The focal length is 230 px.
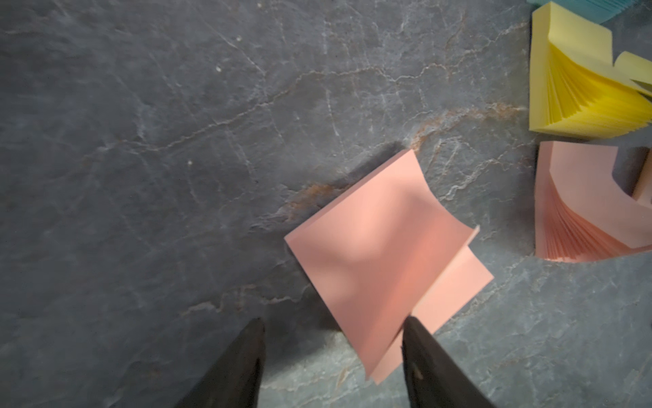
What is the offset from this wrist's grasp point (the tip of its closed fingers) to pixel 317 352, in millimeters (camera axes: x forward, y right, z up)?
(17, -6, -19)

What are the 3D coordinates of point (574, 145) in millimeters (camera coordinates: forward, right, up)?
(160, 172, 37)

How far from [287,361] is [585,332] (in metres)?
0.24

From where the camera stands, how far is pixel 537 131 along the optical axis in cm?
16.4

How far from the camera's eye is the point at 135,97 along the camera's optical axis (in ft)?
0.29

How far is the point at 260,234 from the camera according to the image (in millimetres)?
104

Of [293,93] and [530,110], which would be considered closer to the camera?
[293,93]

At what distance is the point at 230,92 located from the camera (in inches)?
3.92

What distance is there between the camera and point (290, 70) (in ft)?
0.35

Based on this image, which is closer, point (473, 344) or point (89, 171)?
point (89, 171)

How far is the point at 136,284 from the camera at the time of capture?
8.9 centimetres

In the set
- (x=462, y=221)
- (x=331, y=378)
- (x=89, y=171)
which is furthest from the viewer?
(x=462, y=221)

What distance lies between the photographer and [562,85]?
0.14m

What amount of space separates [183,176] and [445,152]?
137mm

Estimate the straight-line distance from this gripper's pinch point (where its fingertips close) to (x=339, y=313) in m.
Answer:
0.01

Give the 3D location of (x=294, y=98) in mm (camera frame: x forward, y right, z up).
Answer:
(108, -16, 45)

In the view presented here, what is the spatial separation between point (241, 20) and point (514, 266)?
0.689ft

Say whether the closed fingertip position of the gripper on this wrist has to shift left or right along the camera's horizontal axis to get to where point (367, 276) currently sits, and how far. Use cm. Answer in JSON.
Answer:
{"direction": "right", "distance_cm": 1.8}

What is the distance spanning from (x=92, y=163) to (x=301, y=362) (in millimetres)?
116

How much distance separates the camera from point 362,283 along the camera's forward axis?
0.351 ft

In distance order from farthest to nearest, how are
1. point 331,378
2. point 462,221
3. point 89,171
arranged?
point 462,221
point 331,378
point 89,171

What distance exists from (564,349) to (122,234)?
28.8 cm

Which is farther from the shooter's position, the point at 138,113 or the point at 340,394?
the point at 340,394

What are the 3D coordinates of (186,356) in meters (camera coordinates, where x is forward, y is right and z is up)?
(0.094, -0.059, -0.060)

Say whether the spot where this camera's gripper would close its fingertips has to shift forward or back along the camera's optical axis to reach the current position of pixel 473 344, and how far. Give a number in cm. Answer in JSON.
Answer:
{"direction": "forward", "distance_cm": 4.9}

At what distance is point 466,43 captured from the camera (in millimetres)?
142
